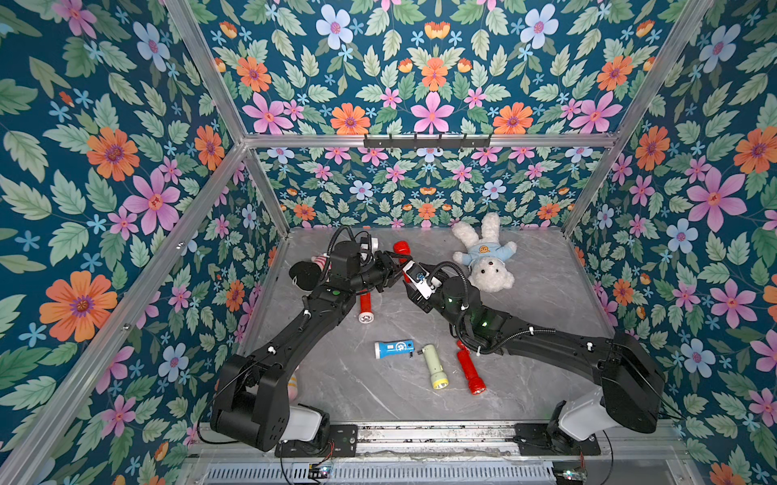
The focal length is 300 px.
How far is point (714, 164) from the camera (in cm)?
67.0
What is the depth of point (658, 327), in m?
0.827
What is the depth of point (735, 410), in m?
0.633
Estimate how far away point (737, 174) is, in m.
0.619
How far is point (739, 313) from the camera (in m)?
0.620
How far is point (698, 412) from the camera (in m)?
0.714
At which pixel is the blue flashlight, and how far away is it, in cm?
(381, 348), 85.8 cm
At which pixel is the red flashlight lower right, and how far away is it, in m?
(477, 385), 0.818 m
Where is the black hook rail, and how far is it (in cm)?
(464, 143), 93.4 cm
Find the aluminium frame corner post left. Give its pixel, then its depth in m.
(183, 12), 0.688 m
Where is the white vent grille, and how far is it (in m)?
(380, 473), 0.712 m
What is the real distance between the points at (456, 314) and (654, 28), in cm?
86.7
